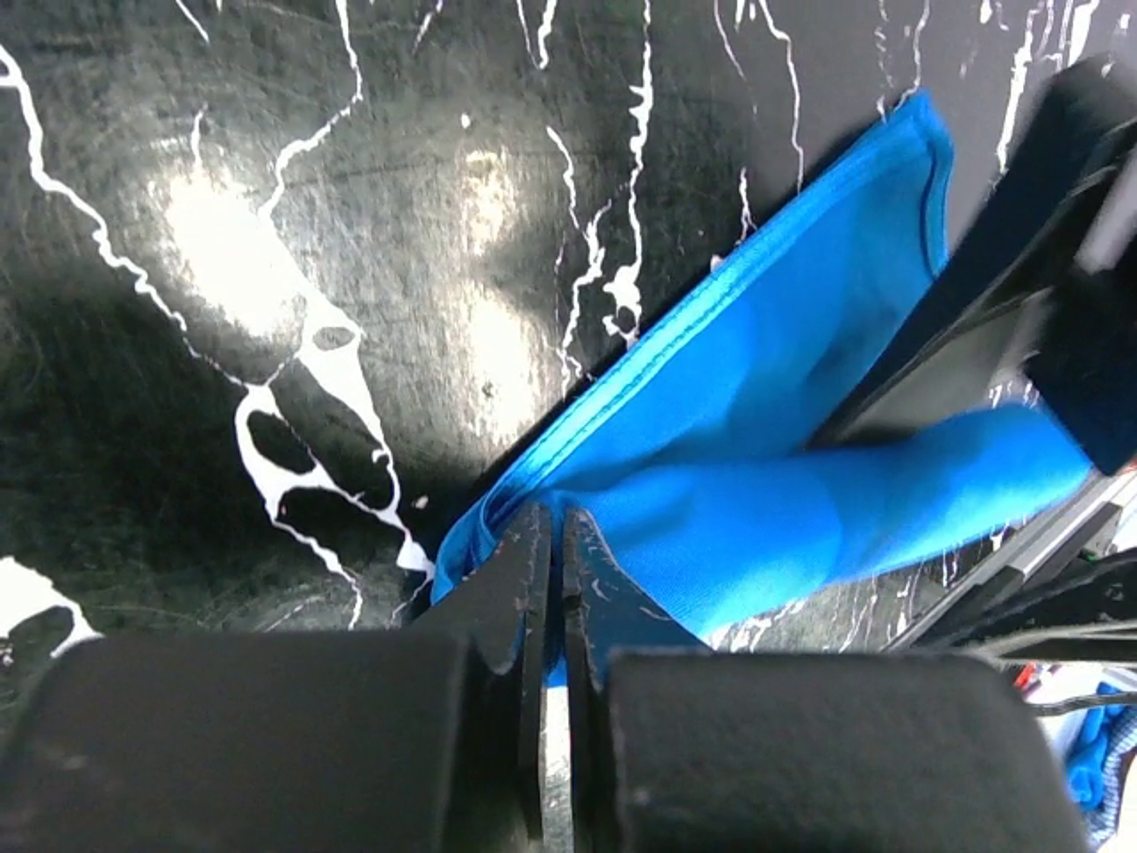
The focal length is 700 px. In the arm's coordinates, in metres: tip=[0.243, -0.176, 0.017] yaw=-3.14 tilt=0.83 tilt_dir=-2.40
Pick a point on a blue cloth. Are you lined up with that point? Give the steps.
Blue cloth: pixel (729, 523)
Going straight down, the gripper lands at: (562, 522)
Offset right in the picture ≈ 0.038 m
Offset up in the picture ≈ -0.006 m
Picture right, in the arm's axes = (cos(yaw), sin(yaw)) = (cos(-3.14), sin(-3.14)) = (-1.000, -0.002)
Picture up, in the arm's axes = (-sin(yaw), cos(yaw)) = (0.002, -1.000)
Move = offset right * picture right + offset up * picture up = 0.038 * (-1.000, -0.002) + (-0.006) * (0.002, -1.000) = (-0.038, 0.006) m
New position = tip + move = (0.243, -0.176) + (-0.038, 0.006) = (0.205, -0.170) m
Distance to move = sqrt((-0.038)^2 + 0.006^2) = 0.038 m
Lined up (within 0.02 m)? 0.038 >= 0.02, so no
